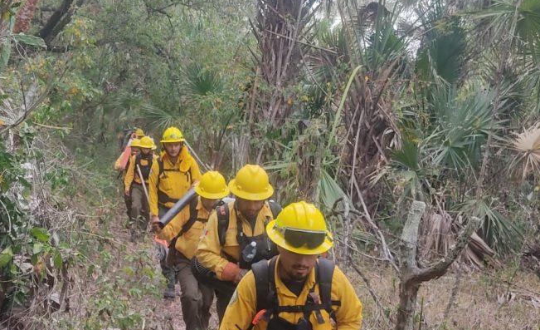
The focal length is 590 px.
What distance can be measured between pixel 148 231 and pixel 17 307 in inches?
179

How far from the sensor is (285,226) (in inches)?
126

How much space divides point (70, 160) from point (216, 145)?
4178mm

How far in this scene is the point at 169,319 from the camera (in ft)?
19.1

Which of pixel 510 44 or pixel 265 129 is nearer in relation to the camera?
pixel 510 44

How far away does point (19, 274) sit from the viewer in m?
3.36

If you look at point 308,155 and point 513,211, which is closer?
point 308,155

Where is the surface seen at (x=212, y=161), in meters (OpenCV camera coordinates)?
(-0.98, -0.06, 10.13)

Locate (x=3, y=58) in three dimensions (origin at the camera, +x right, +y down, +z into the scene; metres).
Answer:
(-1.75, -0.70, 3.96)

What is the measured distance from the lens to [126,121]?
1371cm

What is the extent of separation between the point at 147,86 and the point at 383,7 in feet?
16.5

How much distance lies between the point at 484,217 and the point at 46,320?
6341 millimetres

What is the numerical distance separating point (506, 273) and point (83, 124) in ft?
33.3

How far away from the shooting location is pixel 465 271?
26.8 feet

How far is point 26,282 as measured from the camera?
11.3ft

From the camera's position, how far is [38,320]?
3470mm

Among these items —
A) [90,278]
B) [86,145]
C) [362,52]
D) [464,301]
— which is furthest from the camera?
[86,145]

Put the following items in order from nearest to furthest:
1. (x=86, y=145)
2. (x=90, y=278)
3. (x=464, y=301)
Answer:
(x=90, y=278)
(x=464, y=301)
(x=86, y=145)

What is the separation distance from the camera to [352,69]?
8423mm

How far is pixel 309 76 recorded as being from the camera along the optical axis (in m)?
9.42

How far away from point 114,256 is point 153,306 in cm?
73

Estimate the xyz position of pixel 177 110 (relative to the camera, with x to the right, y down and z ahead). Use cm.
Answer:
(-181, -106, 1173)
